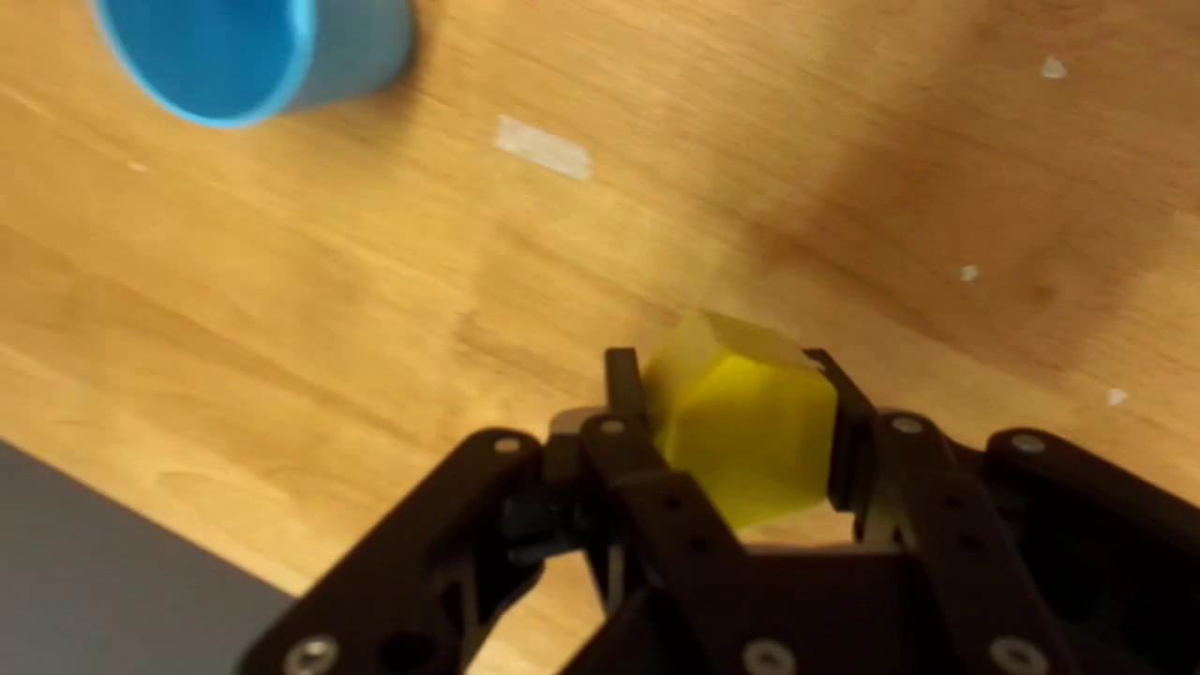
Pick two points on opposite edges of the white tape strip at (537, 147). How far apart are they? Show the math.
Actual span ≈ 4.3 cm
Endpoints: (495, 130), (590, 168)
Span in the image = √((590 − 495)² + (168 − 130)²) = 102 px
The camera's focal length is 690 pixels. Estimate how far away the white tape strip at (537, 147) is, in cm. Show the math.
Depth = focal length × actual span ÷ span in the image = 690 × 4.3 ÷ 102 = 29.1 cm
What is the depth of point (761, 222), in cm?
27.1
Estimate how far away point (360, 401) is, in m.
0.35
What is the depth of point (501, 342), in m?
0.32
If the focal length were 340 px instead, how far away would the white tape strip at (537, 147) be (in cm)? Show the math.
Depth = focal length × actual span ÷ span in the image = 340 × 4.3 ÷ 102 = 14.3 cm
